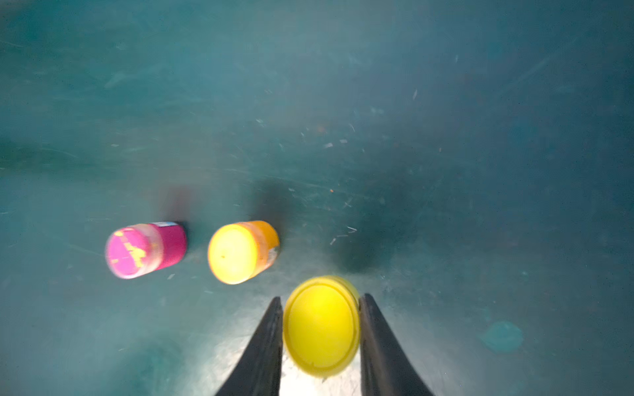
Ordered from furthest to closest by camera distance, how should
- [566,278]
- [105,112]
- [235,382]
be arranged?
[105,112], [566,278], [235,382]

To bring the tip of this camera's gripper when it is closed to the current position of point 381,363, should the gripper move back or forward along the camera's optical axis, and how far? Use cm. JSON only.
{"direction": "back", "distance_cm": 3.2}

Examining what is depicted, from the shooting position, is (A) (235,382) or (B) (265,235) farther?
(B) (265,235)

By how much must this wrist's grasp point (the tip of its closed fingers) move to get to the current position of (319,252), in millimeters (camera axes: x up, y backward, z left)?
(7, -60, -1)

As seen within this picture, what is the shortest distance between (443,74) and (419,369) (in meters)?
0.173

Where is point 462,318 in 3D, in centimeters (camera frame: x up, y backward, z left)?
(-7.3, -13.1, -8.6)

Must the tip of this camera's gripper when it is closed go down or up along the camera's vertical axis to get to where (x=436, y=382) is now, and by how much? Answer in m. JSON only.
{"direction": "down", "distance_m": 0.058}

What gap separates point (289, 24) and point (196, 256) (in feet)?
0.621

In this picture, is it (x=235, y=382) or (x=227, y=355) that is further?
(x=227, y=355)

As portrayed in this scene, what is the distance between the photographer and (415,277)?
13.9cm

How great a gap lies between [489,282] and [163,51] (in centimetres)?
30.9

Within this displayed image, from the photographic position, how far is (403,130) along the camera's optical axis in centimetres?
15.0

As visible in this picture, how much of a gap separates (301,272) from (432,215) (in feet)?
0.308

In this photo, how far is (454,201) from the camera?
0.453ft

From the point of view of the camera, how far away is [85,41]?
9.34 inches

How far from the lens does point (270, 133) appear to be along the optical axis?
17.3 cm

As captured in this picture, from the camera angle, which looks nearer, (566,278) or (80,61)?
(566,278)

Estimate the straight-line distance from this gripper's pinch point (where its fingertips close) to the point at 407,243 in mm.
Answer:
76

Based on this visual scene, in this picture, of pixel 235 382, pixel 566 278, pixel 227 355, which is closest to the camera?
pixel 235 382

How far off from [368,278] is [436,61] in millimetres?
142

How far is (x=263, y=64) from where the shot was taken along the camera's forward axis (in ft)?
0.594

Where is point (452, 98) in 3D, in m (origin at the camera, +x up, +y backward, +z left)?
(0.052, -0.144, -0.087)

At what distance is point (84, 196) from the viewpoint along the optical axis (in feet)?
0.710

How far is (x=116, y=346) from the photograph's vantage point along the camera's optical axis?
19.1 centimetres

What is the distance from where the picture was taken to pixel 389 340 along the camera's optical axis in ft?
0.229

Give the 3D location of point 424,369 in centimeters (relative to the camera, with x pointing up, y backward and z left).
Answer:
(-10.3, -13.3, -6.4)

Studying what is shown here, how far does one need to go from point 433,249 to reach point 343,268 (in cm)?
5.7
